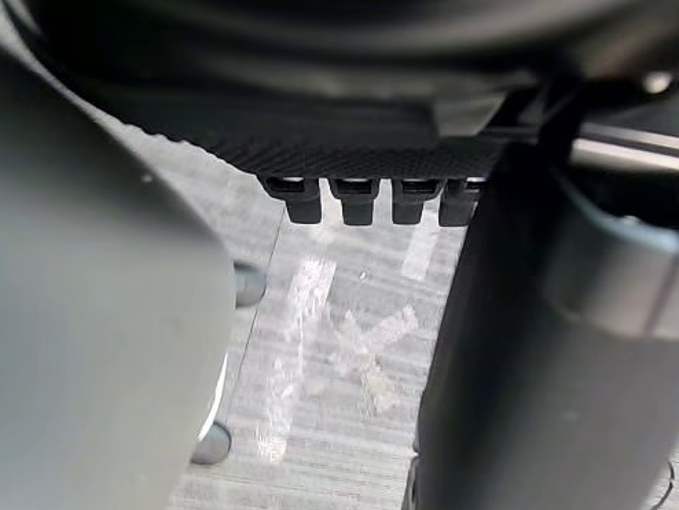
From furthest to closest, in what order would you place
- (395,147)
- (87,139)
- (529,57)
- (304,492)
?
(304,492) → (87,139) → (395,147) → (529,57)

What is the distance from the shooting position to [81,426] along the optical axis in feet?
0.396

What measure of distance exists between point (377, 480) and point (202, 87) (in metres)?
0.714

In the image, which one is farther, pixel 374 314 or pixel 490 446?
pixel 374 314

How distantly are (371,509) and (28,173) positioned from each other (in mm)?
708

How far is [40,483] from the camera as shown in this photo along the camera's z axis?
11.5cm

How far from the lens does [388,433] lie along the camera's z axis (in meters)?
0.650

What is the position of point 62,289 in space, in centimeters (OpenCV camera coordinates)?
(-6.8, 0.9, 10.9)

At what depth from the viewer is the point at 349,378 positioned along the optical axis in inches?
25.41

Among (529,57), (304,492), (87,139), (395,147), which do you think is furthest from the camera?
(304,492)

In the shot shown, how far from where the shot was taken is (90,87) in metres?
0.059

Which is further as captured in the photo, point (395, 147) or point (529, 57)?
point (395, 147)

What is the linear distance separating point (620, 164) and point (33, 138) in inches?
4.56

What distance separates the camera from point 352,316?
650 millimetres

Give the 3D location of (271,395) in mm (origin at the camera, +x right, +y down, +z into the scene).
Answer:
(-104, 217, 628)

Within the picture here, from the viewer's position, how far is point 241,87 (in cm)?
5.3

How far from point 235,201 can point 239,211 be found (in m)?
0.015

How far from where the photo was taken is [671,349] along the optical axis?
0.130 feet

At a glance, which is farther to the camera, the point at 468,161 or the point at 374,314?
the point at 374,314

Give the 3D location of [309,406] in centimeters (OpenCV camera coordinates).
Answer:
(-4.6, 23.9, 63.5)

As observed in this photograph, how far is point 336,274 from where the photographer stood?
0.648 metres

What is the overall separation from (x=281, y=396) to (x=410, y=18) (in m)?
0.643
